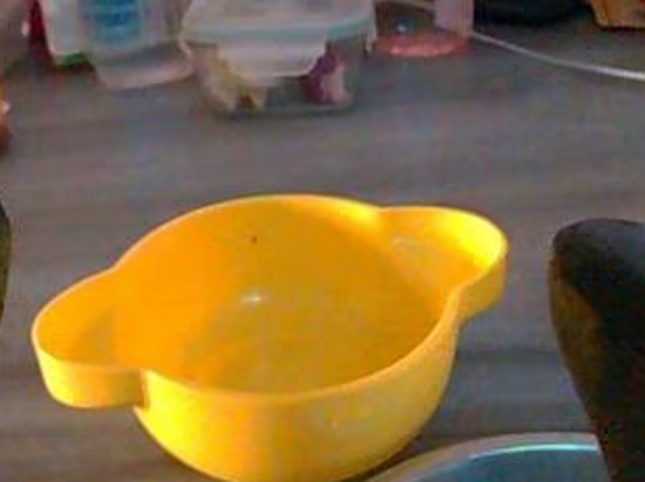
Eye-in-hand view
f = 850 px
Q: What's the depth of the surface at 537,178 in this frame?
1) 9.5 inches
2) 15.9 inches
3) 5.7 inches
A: 2
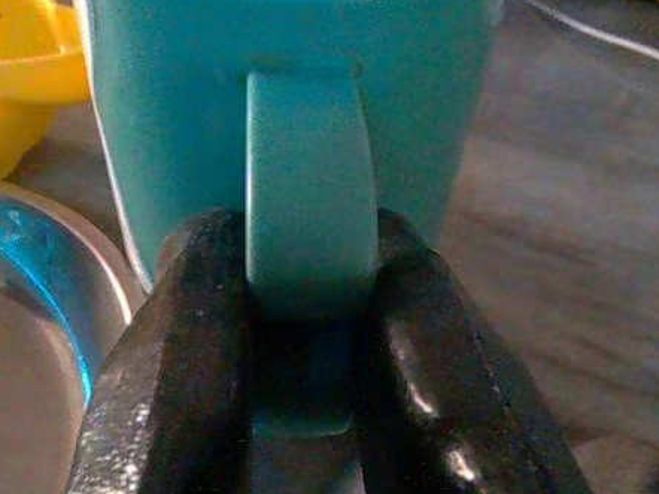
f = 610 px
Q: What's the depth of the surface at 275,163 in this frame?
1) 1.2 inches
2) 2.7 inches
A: 2
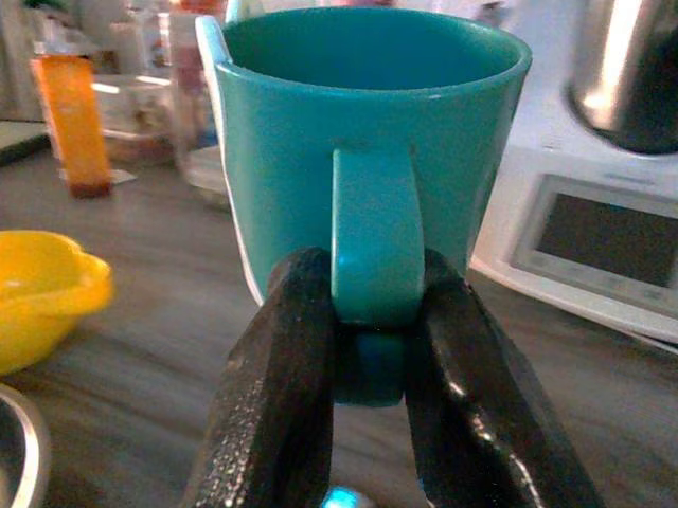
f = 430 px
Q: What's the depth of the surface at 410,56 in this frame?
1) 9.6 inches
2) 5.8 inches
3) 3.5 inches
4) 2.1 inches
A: 2
